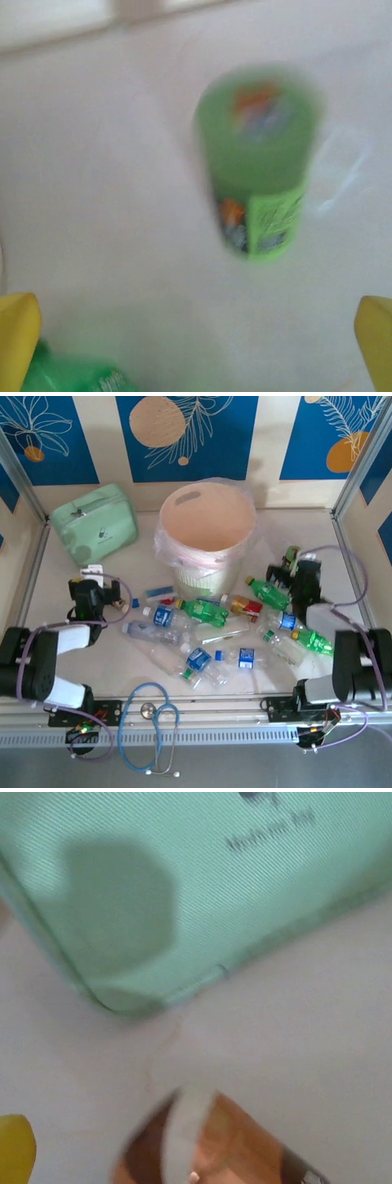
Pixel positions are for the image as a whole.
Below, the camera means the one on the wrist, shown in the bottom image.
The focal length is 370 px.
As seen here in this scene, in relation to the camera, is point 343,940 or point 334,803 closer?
point 334,803

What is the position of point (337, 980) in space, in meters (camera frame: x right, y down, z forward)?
(0.089, -0.004, 0.231)

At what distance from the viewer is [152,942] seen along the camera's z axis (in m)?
0.202

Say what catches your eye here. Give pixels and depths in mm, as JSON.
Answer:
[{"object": "mint-green fabric zip case", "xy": [193, 873], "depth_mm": 187}, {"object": "copper-brown round container", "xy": [220, 1161], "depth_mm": 116}]

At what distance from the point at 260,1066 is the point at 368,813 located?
0.522ft

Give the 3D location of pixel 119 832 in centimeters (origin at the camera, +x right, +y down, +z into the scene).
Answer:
(-3.2, -6.5, 15.8)

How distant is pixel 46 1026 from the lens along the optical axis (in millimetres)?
261

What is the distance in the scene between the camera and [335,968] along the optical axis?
239mm

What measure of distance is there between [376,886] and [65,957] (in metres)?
0.212

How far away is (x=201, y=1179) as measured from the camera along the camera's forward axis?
114 millimetres

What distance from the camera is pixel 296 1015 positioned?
0.725 feet

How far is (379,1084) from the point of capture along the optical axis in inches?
7.14

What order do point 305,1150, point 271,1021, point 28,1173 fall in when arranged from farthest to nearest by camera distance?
point 271,1021, point 305,1150, point 28,1173

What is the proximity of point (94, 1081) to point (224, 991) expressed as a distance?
0.098m

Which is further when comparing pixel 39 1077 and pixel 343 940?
pixel 343 940

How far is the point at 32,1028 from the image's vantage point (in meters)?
0.262

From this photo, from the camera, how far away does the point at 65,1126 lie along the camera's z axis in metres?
0.205

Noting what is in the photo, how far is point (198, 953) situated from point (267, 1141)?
12.4 cm
